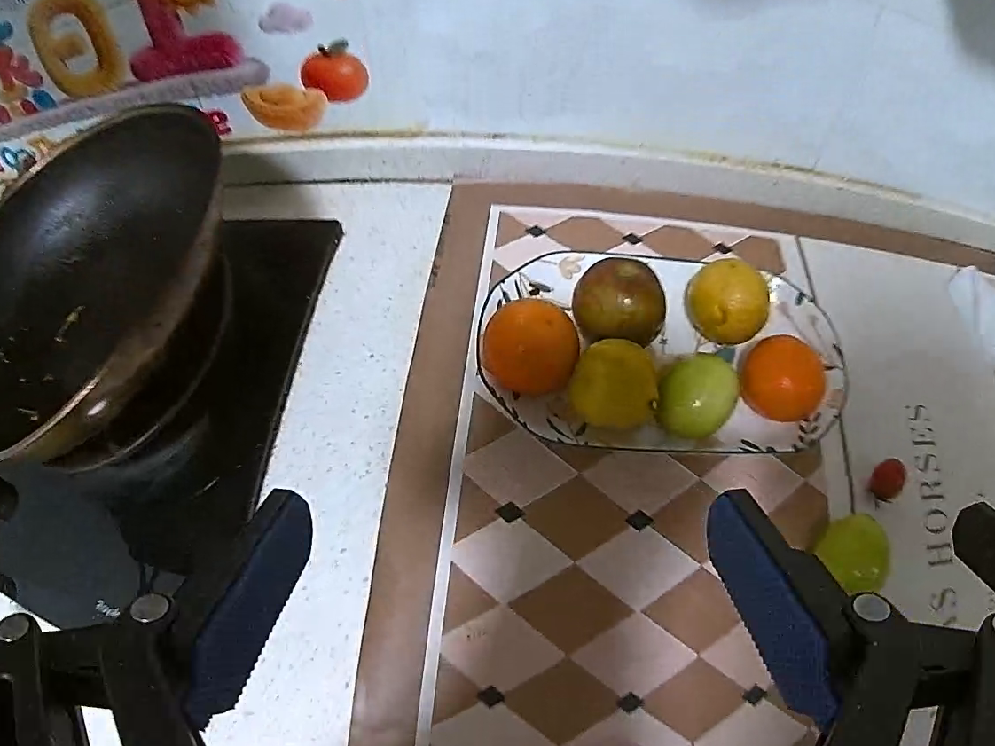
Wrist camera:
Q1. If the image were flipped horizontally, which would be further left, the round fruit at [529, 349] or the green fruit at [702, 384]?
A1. the green fruit

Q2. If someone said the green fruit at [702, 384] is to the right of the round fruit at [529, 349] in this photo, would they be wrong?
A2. no

